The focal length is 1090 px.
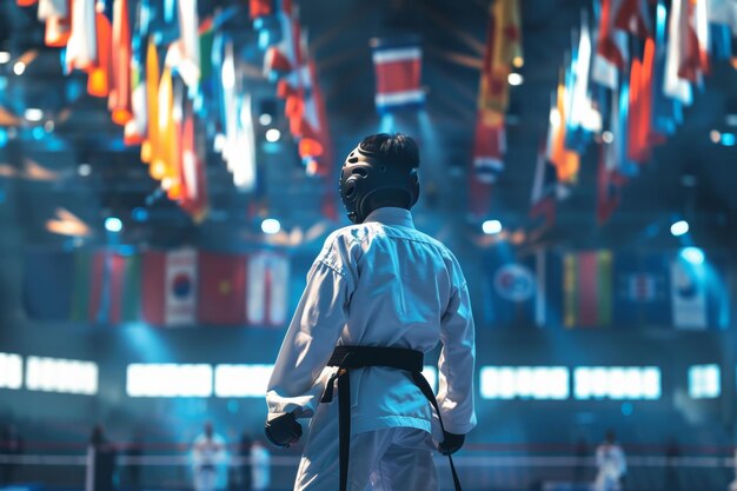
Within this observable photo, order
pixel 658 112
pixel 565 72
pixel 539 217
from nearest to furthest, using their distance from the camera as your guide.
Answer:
1. pixel 658 112
2. pixel 565 72
3. pixel 539 217

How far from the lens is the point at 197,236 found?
28.8m

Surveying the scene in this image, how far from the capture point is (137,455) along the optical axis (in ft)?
77.9

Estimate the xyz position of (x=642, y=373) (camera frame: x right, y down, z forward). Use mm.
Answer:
(7116, 3336, 28234)

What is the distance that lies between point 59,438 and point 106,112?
9.39 metres

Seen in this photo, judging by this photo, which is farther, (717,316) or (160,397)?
(160,397)

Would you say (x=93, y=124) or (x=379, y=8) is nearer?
(x=379, y=8)

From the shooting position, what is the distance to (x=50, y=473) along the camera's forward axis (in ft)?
83.0

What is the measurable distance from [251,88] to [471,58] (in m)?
4.49

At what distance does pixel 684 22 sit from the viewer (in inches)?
437

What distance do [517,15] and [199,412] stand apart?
16.4 metres

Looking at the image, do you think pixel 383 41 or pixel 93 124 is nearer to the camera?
pixel 383 41

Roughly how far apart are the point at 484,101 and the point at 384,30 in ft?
13.1

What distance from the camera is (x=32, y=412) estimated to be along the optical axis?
26344 mm

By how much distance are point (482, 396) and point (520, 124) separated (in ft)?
25.9

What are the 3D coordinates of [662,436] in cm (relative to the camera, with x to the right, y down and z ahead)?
(759, 493, 2805)

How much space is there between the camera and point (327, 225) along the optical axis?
90.2ft

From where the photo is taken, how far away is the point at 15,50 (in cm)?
1745

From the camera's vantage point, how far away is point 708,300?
23.2 m

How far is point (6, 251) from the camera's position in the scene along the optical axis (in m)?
25.5

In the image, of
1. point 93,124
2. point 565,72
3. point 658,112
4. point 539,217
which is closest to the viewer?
point 658,112

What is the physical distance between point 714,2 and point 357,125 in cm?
1410

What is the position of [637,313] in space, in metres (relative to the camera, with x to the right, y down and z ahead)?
(5.75, 1.46, 23.23)
